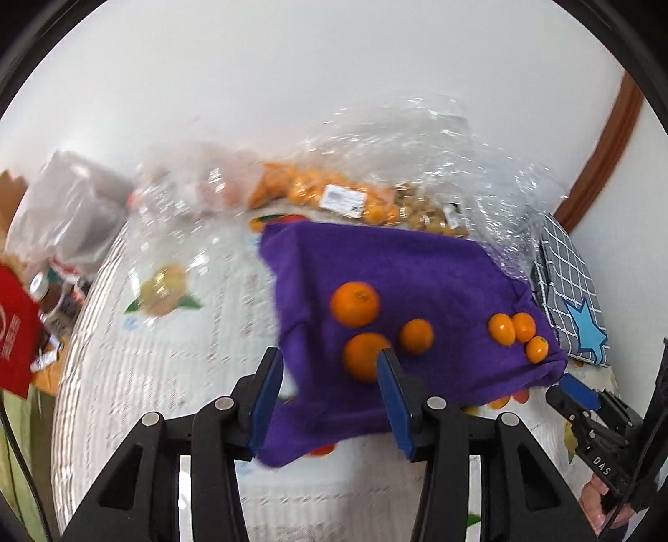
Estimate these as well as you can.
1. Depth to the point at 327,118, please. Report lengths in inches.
Approximately 12.8 inches.
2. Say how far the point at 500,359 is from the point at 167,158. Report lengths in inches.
Looks like 18.3 inches.
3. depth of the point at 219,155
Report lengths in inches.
Somewhere near 10.3 inches.
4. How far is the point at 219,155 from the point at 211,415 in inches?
About 11.7 inches.
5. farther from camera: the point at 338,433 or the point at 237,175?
The point at 237,175 is further.
